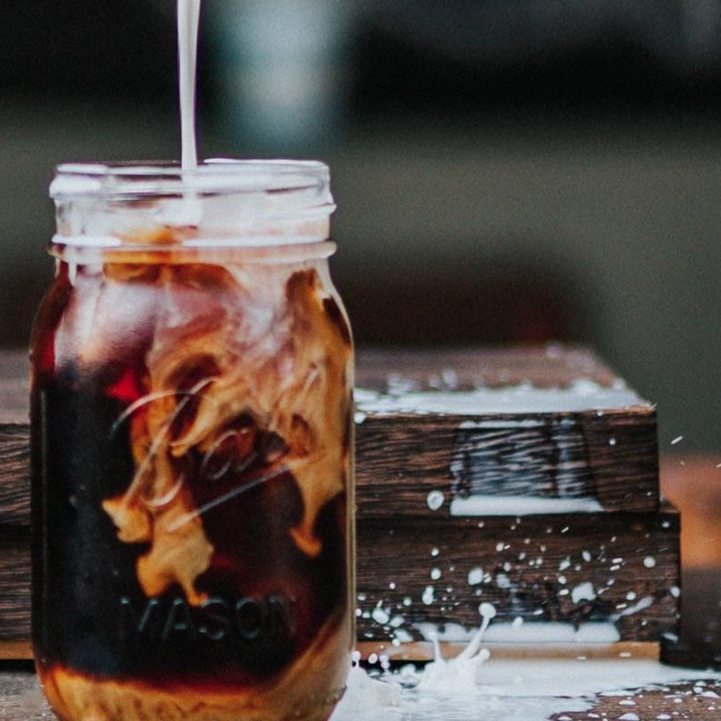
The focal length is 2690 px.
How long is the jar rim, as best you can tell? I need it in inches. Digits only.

2.7

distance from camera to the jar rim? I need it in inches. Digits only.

26.7

